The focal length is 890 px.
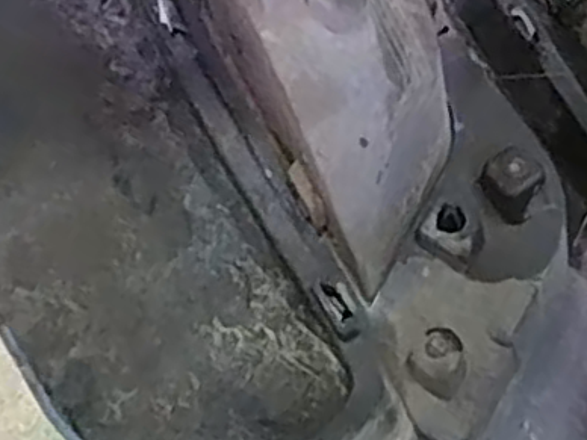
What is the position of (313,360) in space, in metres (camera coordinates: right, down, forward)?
(0.009, 0.057, 0.368)

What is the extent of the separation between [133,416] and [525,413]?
7.71 inches

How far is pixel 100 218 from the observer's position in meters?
0.339

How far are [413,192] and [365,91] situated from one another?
0.068m

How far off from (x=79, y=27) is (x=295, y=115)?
99 millimetres

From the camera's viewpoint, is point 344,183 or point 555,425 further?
point 555,425

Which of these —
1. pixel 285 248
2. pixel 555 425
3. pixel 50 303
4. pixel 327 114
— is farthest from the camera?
pixel 555 425

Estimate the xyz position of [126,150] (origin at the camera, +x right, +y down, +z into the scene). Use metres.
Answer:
(-0.066, -0.028, 0.360)

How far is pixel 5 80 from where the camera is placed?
332 mm

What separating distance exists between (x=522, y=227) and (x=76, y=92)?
200 millimetres

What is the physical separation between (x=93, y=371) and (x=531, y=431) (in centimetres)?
21.6

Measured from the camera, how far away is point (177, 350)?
1.111 ft

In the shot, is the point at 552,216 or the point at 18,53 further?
the point at 552,216

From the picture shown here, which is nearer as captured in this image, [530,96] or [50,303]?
[50,303]

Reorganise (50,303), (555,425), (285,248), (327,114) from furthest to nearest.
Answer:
(555,425)
(285,248)
(327,114)
(50,303)

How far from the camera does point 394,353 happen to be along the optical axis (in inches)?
14.83

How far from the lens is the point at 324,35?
0.319m

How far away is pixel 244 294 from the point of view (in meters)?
0.369

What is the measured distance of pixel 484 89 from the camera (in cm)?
40.7

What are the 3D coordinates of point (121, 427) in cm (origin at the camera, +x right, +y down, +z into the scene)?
(-5.5, 6.7, 30.1)

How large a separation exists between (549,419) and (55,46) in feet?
0.912

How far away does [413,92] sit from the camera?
13.49 inches

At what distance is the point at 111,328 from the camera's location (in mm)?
319
